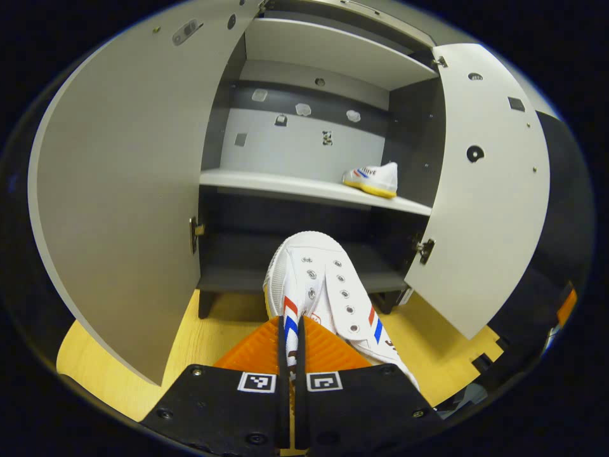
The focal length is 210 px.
<question>Measure how much further back point (393, 141) is relative to the open shoe cabinet at (296, 184).</question>
<answer>25.4 cm more distance.</answer>
<question>How far is point (292, 96) from where the picture was taken?</question>
<answer>Somewhere near 50.9 cm.</answer>
<question>the depth at point (325, 310)?</question>
<answer>That's 14.6 cm.</answer>
<question>what is distance of the white shoe at (321, 292) to the camera</question>
<answer>About 15.9 cm from the camera.</answer>
<question>When you look at this picture and think about how far things are from the camera, which would you say is nearer, point (340, 230) or point (398, 168)?</question>
<answer>Point (398, 168), it seems.</answer>
<question>the depth at point (293, 219)?</question>
<answer>Maybe 60.0 cm.</answer>
<question>Tell me the distance from the camera to point (399, 303).</question>
<answer>About 51.0 cm from the camera.</answer>
<question>Could you tell me how far apart the white shoe at (321, 292) and the open shoe cabinet at (296, 184) really are?</question>
<answer>Best guess: 20.3 cm.</answer>
